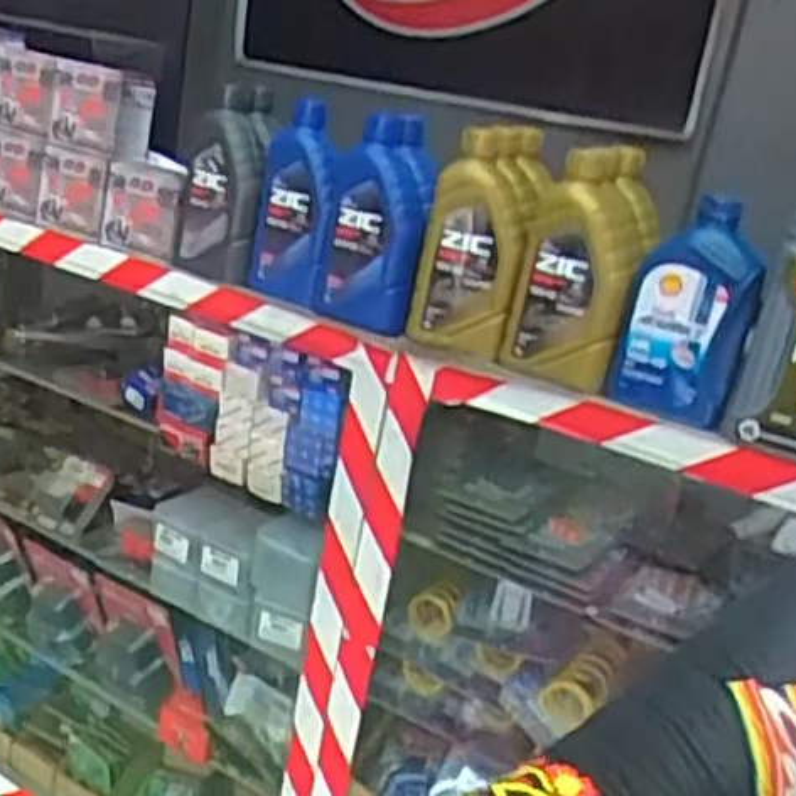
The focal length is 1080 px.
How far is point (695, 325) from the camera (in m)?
1.063
